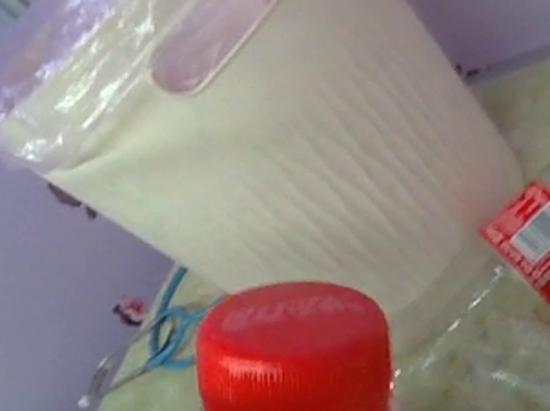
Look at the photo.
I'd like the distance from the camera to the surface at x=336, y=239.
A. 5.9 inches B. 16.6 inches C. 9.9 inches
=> B. 16.6 inches
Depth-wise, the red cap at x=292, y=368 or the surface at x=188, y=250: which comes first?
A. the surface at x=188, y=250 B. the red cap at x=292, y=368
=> B. the red cap at x=292, y=368
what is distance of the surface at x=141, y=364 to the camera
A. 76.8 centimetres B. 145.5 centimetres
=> A. 76.8 centimetres
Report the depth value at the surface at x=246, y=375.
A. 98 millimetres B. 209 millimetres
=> A. 98 millimetres
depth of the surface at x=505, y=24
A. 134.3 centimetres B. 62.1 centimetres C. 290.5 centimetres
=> B. 62.1 centimetres
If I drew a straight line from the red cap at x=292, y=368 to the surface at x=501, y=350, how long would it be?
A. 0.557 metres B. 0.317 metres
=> B. 0.317 metres
